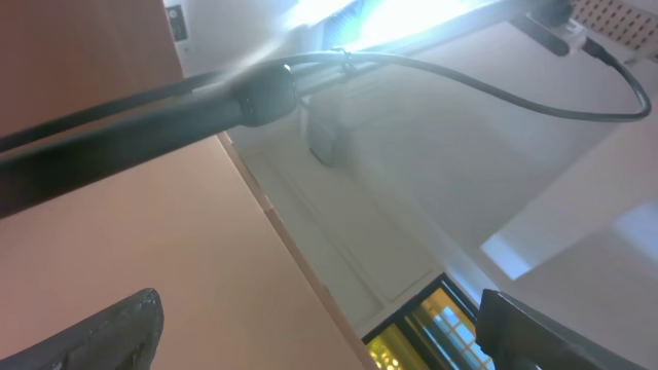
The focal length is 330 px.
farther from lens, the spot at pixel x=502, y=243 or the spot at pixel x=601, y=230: The spot at pixel x=502, y=243.
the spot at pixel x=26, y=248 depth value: 0.86 metres.
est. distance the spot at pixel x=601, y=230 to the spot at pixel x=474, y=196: 0.72 metres.
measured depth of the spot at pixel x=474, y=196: 2.32 metres.
